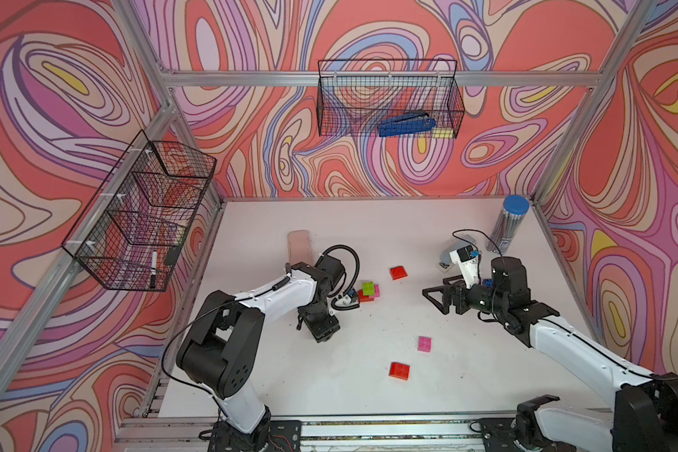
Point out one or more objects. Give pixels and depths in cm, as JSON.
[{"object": "red lego brick", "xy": [397, 272], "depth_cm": 100.4}, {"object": "red lego brick", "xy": [401, 371], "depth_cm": 83.1}, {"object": "magenta lego brick", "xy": [425, 344], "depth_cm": 87.4}, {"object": "blue capped clear cylinder", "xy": [516, 206], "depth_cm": 92.9}, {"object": "aluminium base rail", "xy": [387, 451], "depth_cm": 74.2}, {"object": "grey small case", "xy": [442, 266], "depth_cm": 102.9}]
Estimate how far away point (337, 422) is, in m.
0.782
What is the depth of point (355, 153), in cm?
112.6
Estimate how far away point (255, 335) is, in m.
0.479
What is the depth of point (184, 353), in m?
0.478
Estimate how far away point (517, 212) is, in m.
0.936
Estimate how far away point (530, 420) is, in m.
0.661
